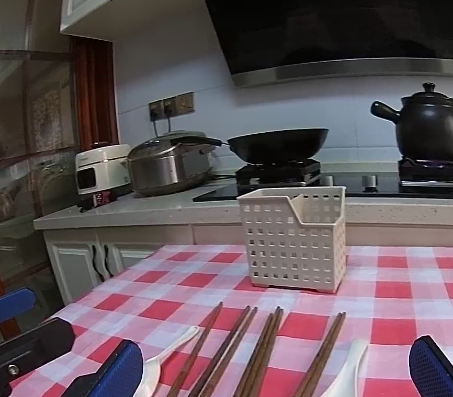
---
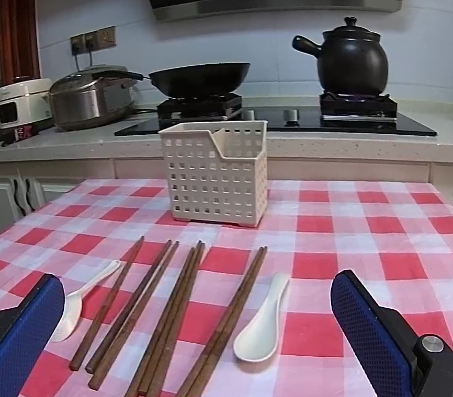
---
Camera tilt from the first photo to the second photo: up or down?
down

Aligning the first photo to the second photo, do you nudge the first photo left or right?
left

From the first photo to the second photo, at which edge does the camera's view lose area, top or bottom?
top

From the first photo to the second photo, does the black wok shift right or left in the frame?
left

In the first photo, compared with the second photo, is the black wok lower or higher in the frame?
lower

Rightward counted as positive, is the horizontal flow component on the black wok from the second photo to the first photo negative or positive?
positive

